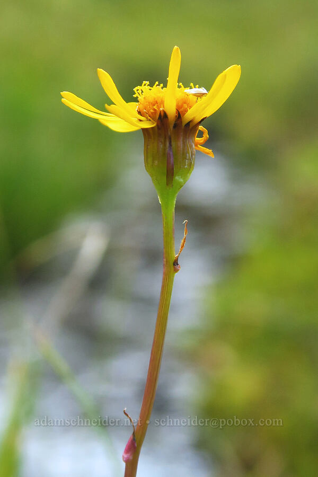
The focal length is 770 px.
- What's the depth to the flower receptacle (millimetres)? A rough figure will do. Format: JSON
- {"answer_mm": 104}
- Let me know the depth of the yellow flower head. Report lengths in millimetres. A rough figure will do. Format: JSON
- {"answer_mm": 109}
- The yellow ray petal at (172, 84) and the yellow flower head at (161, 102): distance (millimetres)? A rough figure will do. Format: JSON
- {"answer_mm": 12}
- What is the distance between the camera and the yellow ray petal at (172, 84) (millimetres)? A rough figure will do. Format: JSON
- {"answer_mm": 97}
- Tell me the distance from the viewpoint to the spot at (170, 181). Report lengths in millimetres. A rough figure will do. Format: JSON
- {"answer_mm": 104}
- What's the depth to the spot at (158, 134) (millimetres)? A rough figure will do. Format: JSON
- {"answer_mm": 105}
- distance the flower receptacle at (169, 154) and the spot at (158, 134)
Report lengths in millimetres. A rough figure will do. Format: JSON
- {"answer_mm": 3}
